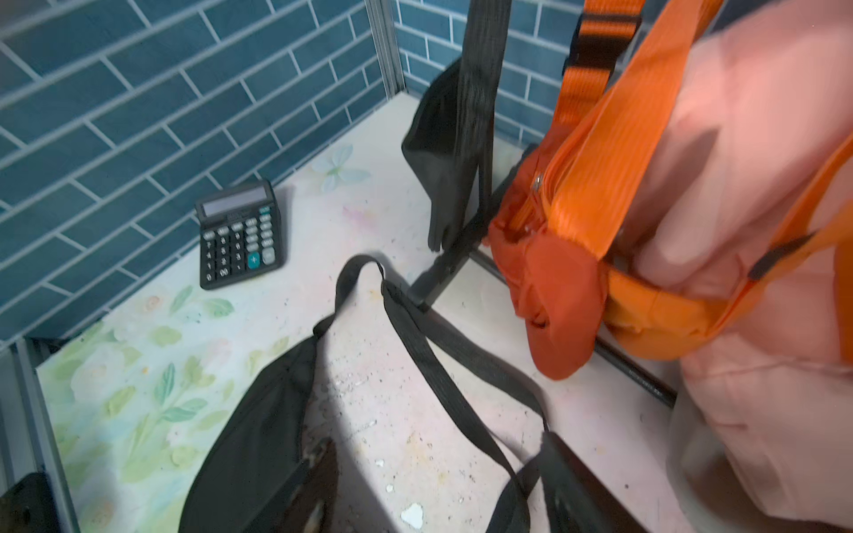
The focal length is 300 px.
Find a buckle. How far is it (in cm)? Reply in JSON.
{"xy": [593, 50], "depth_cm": 25.9}
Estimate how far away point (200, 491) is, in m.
0.298
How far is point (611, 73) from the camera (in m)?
0.272
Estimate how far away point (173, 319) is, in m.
0.417
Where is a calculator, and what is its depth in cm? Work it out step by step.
Position in the image: (238, 213)
Opposite edges: (201, 244), (280, 221)
Size in the image = sqrt((280 - 201)^2 + (244 - 221)^2) = 82 px
Actual size: about 11.9 cm
Distance from the camera = focal length * actual size / size in the image = 300 * 11.9 / 82 = 43.5 cm
